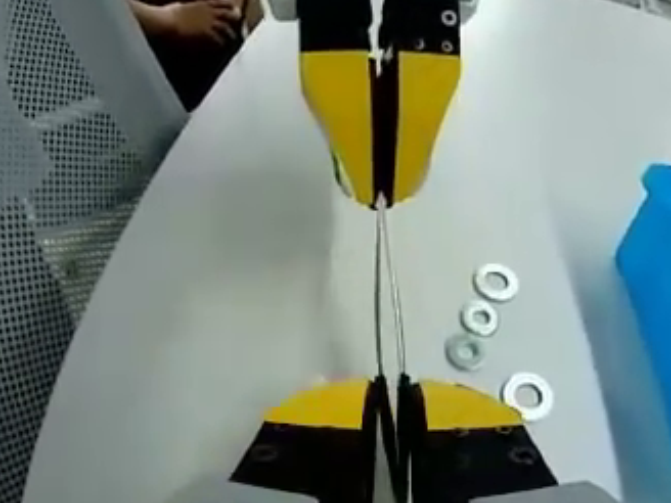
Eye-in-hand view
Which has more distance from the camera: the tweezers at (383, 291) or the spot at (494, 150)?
The spot at (494, 150) sits farther back.
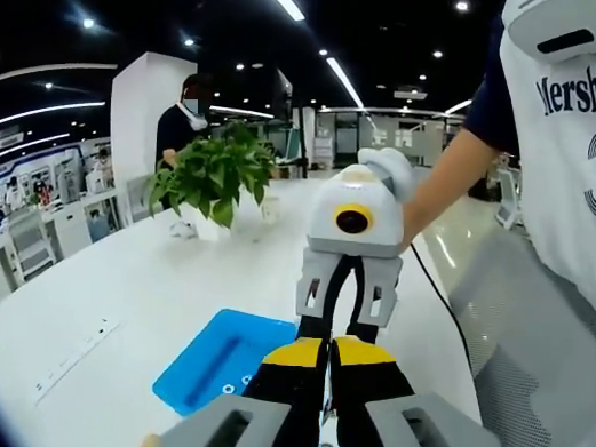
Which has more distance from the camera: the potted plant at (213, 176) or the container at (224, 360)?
The potted plant sits farther back.
